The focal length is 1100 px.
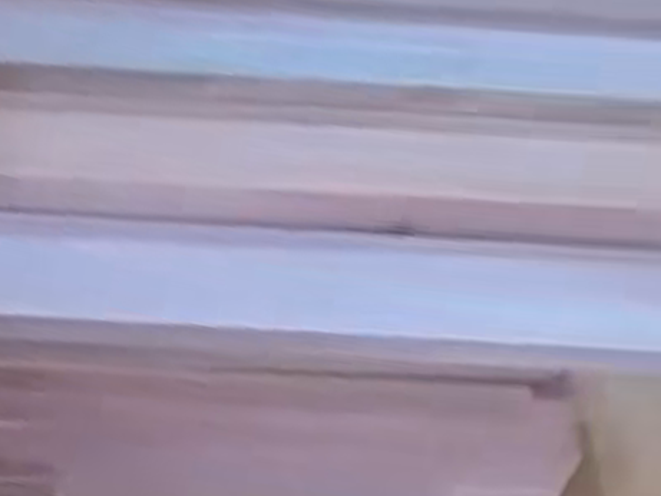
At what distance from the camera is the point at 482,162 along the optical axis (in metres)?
0.516

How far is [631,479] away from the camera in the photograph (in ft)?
1.887

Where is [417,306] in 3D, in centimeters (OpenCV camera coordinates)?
(3.6, 2.4, 46.0)

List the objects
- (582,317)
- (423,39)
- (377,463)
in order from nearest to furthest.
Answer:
(582,317)
(377,463)
(423,39)

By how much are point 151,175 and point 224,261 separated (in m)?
0.055

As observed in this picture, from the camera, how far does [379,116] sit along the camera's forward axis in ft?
1.728

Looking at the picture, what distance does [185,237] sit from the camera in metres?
0.478

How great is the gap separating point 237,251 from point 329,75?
0.351 feet

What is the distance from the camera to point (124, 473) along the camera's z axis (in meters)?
0.510

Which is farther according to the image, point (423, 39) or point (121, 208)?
point (423, 39)

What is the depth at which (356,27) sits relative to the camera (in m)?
0.557

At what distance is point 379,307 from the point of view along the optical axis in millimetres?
458

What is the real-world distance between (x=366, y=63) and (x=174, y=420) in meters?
0.195

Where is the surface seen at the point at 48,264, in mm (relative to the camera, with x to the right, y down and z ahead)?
(-119, 7, 457)

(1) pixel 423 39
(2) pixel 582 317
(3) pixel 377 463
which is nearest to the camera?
(2) pixel 582 317

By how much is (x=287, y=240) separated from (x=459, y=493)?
0.153 m

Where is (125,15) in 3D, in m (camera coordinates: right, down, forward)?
(-0.101, -0.114, 0.542)

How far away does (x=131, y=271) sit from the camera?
463mm

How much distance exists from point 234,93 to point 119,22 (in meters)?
0.071

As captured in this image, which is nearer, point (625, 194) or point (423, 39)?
point (625, 194)

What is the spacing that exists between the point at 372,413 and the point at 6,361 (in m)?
0.159

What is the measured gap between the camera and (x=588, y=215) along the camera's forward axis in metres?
0.500

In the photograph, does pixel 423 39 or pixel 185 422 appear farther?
pixel 423 39
